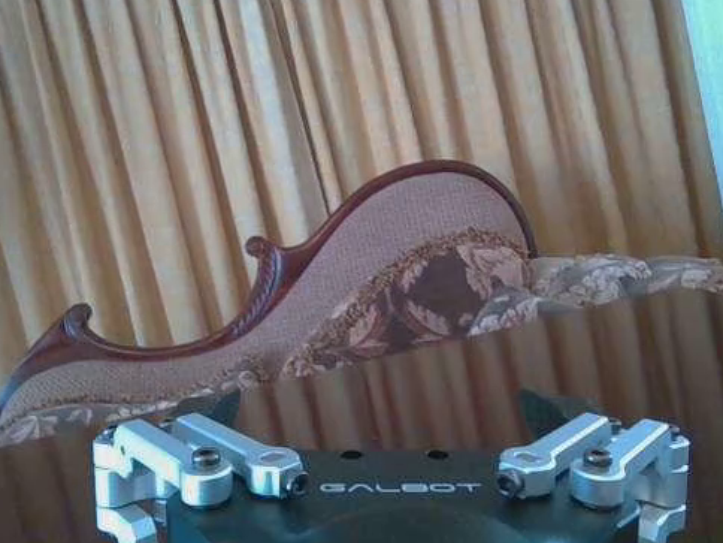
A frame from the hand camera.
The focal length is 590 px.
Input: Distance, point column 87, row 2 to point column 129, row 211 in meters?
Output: 0.79 m.
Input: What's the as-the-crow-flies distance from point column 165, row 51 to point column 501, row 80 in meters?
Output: 1.29 m.
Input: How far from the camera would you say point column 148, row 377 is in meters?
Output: 1.64 m.
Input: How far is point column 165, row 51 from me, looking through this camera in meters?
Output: 2.17 m.
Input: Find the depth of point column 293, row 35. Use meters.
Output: 2.21 m.
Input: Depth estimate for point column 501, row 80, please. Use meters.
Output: 2.30 m.
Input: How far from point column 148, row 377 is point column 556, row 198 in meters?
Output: 1.65 m.
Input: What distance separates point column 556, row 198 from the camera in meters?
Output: 2.34 m.
